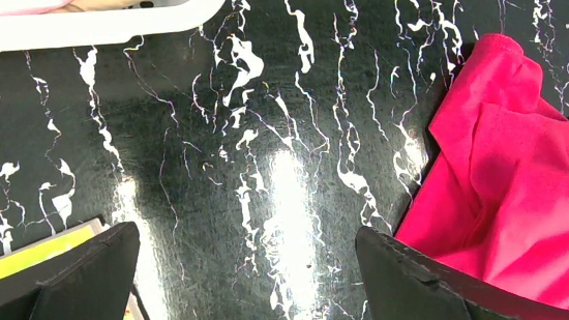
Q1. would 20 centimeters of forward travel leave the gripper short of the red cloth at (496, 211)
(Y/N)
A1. N

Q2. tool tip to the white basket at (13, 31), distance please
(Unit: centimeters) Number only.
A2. 16.5

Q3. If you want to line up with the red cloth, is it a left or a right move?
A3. right

